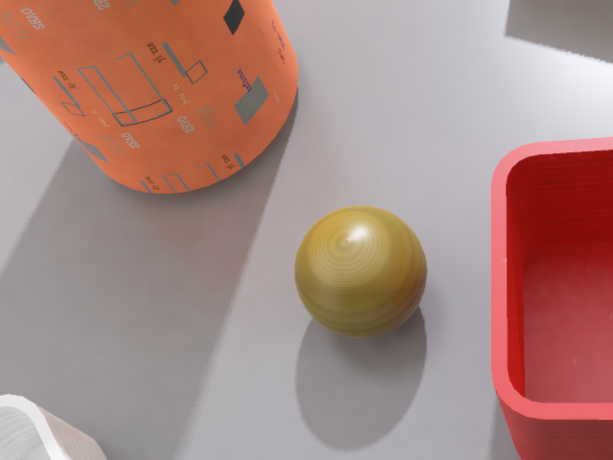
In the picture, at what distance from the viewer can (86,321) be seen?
341mm

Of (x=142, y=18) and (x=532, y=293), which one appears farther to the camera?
(x=532, y=293)

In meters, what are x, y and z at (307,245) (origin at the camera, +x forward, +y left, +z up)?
(0.289, 0.000, -0.005)

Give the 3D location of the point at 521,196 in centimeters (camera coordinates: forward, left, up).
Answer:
(27.4, -5.9, 0.9)

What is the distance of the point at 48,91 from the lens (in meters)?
0.301

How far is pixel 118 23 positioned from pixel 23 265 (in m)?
0.123

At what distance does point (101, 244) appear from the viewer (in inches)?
13.92

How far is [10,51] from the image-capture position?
0.938 feet

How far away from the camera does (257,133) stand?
33.8 centimetres

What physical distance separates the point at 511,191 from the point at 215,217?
118 millimetres

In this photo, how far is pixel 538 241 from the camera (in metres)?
0.301

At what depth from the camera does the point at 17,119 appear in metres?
0.392

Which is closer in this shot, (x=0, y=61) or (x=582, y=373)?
(x=582, y=373)

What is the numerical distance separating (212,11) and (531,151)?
10.2 centimetres

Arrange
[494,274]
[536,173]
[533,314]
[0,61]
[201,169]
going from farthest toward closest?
[0,61]
[201,169]
[533,314]
[536,173]
[494,274]

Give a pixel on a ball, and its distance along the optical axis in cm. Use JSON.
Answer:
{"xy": [360, 271], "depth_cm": 27.8}

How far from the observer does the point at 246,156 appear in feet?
1.121

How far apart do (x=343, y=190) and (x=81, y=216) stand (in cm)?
9.8
